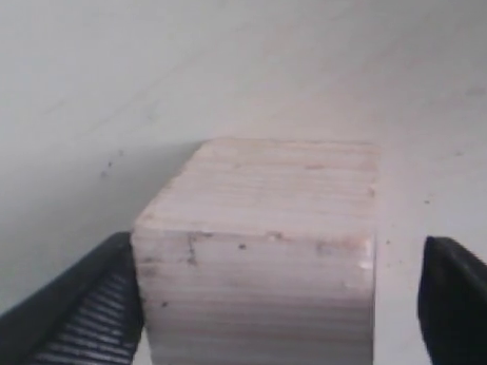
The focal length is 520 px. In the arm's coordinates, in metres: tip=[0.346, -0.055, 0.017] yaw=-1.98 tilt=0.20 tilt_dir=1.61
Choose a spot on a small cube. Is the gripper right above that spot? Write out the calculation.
Small cube: at (255, 245)
Going straight down, the gripper lands at: (289, 273)
Gap right in the image ≈ -0.005 m
Gap up in the image ≈ 0.019 m
Image right, in the arm's axes = (cos(yaw), sin(yaw)) = (cos(-1.98), sin(-1.98)) = (-0.398, -0.917)
Image up, in the arm's axes = (-sin(yaw), cos(yaw)) = (0.917, -0.398)
Move = gap right × image right + gap up × image up = -0.005 × (-0.398, -0.917) + 0.019 × (0.917, -0.398) = (0.019, -0.003) m
New position = tip + move = (0.346, -0.055) + (0.019, -0.003) = (0.365, -0.058) m
Length of the move = √(0.019² + (-0.003)²) = 0.019 m
Lined up (within 0.02 m)? 0.019 < 0.02, so yes
